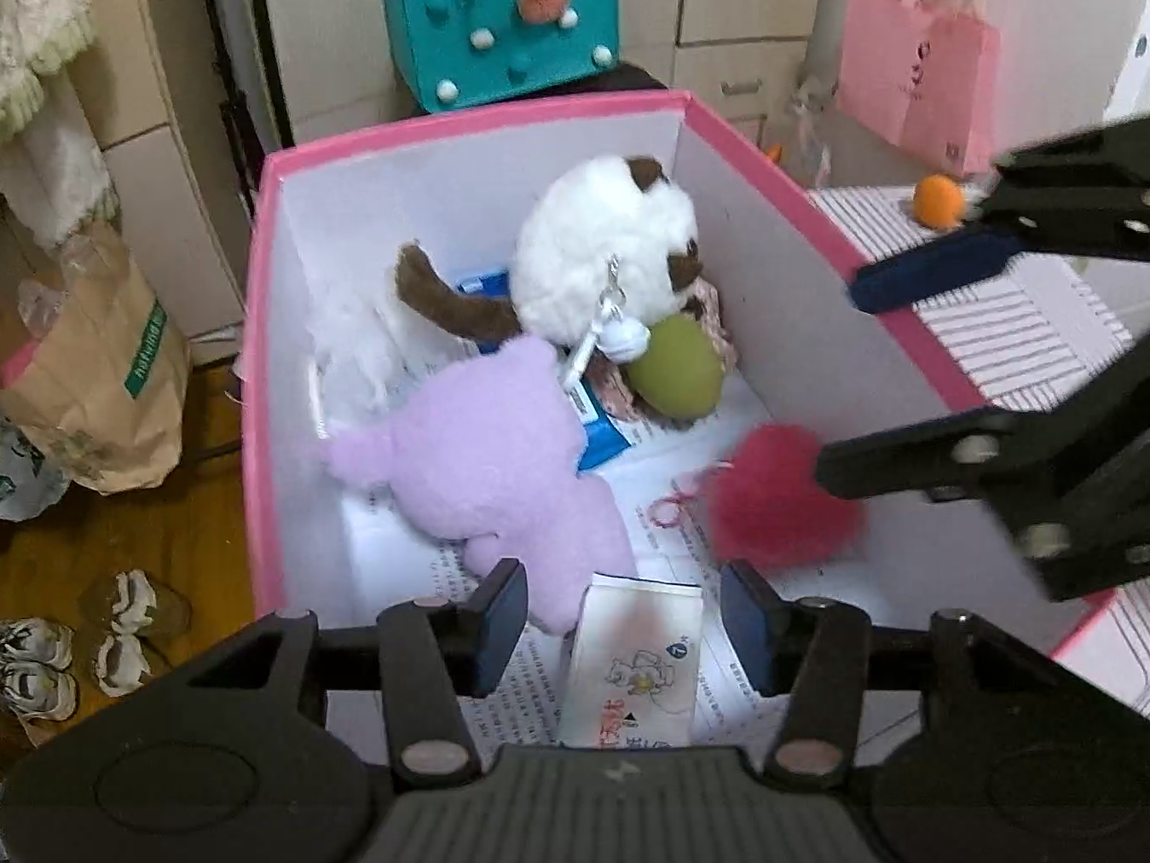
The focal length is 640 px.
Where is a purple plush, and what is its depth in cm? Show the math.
Pixel: (476, 458)
Edge pixels: (425, 383), (575, 621)
Size in pixels = sqrt((575 - 425)**2 + (621 - 383)**2) = 281 px
Physical size ~ 10.1 cm
Depth = focal length * physical size / size in pixels = 640 * 10.1 / 281 = 23.0 cm
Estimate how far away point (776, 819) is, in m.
0.048
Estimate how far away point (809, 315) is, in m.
0.249
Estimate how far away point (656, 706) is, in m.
0.195
